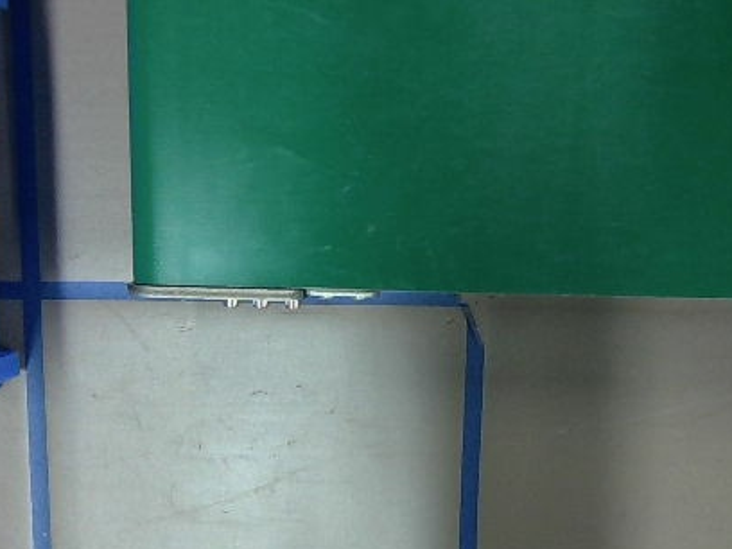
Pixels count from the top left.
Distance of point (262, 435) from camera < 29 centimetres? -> no
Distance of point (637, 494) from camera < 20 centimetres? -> no
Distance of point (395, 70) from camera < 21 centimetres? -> no
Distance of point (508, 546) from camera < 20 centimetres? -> no
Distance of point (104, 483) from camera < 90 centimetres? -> yes
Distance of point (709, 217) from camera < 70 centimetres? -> yes
